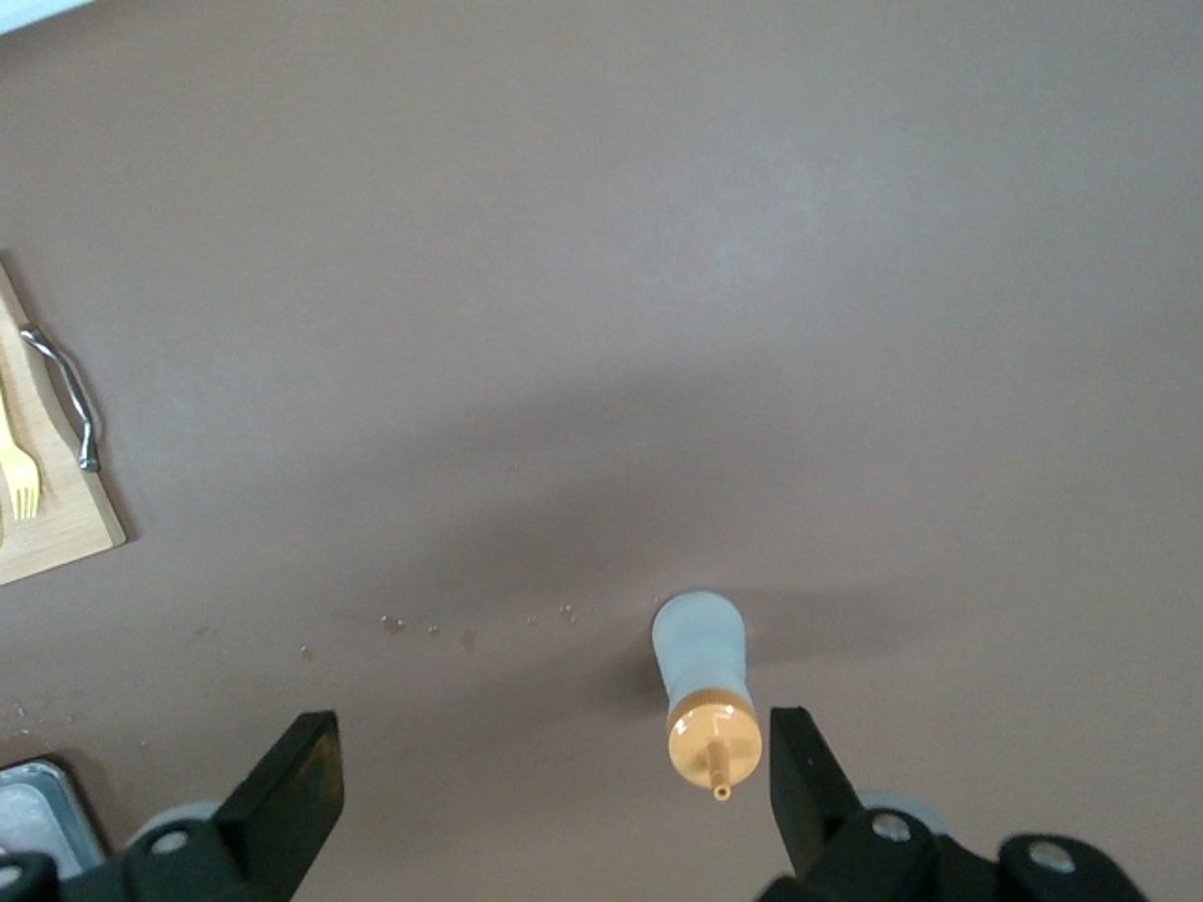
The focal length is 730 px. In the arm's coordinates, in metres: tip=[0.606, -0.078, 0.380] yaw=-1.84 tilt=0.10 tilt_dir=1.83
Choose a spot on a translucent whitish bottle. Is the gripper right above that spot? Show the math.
Translucent whitish bottle: pixel (700, 643)
Where the gripper would land: (633, 446)
Offset right in the image ≈ 0.046 m
Offset up in the image ≈ -0.118 m
Image right, in the arm's axes = (cos(yaw), sin(yaw)) = (cos(-1.84), sin(-1.84)) = (-0.266, -0.964)
Image up, in the arm's axes = (-sin(yaw), cos(yaw)) = (0.964, -0.266)
Move = offset right · image right + offset up · image up = 0.046 · (-0.266, -0.964) + (-0.118) · (0.964, -0.266) = (-0.126, -0.013) m
Goal = tip + move = (0.606, -0.078) + (-0.126, -0.013) = (0.480, -0.091) m
Length of the move = √((-0.126)² + (-0.013)²) = 0.127 m
Lined up (within 0.02 m)? 0.127 ≥ 0.02, so no
